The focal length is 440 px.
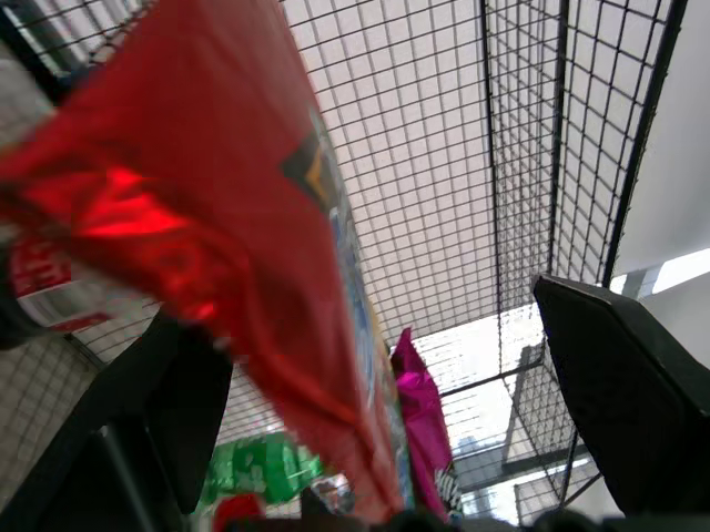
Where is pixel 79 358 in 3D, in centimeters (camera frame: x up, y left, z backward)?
(-6.9, 20.7, -32.7)

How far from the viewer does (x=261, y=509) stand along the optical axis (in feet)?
1.205

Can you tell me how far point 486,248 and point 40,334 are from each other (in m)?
0.518

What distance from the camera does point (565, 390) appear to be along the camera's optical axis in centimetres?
9.2

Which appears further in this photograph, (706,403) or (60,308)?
(60,308)

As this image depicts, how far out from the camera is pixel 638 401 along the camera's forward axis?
6.8 centimetres

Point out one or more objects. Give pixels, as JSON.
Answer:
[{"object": "red bag", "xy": [223, 243]}]

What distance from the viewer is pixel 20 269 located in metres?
0.216

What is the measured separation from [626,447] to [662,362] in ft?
0.054

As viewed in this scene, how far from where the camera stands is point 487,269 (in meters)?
0.629

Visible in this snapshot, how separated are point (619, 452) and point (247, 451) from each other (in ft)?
1.207

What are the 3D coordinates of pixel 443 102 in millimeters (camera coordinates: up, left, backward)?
(184, -99, -487)

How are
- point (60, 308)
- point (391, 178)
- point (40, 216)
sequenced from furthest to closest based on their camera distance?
point (391, 178), point (60, 308), point (40, 216)

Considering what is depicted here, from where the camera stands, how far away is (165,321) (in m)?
0.075

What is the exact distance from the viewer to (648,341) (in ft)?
0.228

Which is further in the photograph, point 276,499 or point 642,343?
point 276,499

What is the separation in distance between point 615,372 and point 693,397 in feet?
0.046

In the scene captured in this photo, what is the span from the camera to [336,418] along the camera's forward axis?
0.250 ft
